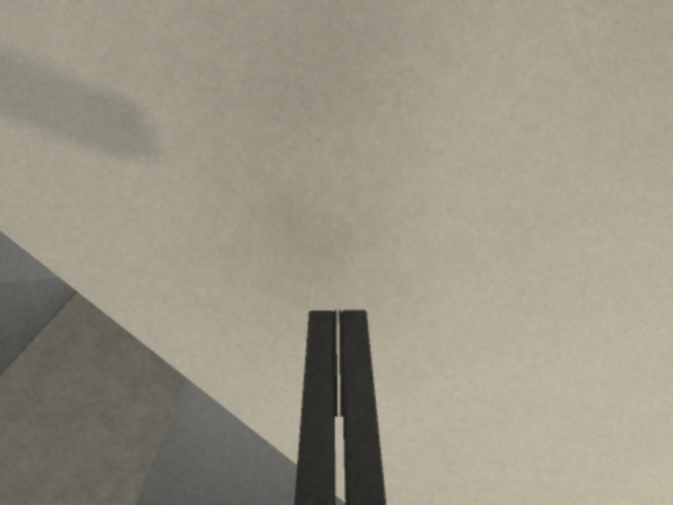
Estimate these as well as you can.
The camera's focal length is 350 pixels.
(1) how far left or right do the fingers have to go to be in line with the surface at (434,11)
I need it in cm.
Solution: right: 3.8
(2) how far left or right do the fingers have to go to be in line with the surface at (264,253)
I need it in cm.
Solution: left: 4.3
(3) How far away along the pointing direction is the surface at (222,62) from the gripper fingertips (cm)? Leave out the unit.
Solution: 8.6
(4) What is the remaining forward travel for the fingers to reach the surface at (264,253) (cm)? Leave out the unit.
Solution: 8.3
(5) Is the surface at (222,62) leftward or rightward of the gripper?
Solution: left
